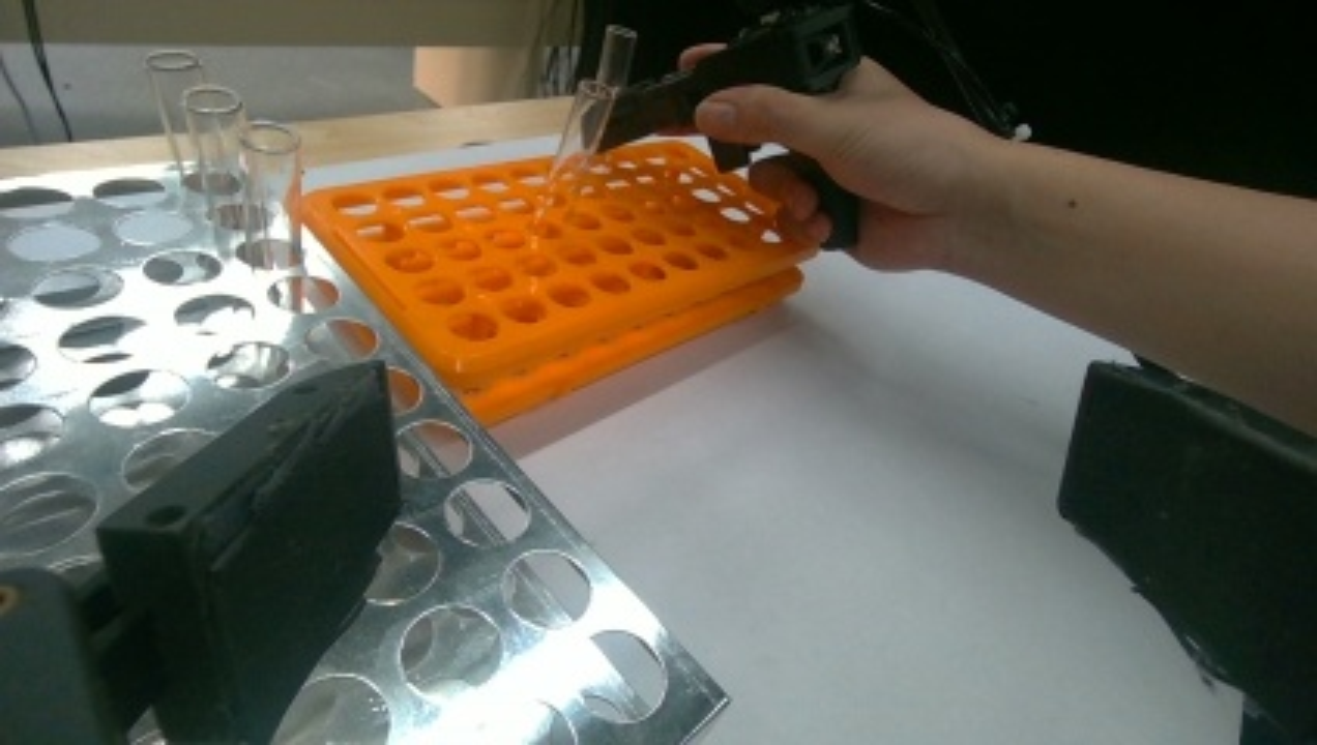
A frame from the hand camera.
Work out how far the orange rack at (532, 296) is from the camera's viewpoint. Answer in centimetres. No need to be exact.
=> 27
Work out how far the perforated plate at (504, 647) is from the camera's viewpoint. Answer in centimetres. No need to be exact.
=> 13
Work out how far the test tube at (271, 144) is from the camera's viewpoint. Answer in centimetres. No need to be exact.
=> 19
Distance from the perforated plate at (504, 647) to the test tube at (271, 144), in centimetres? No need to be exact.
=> 15
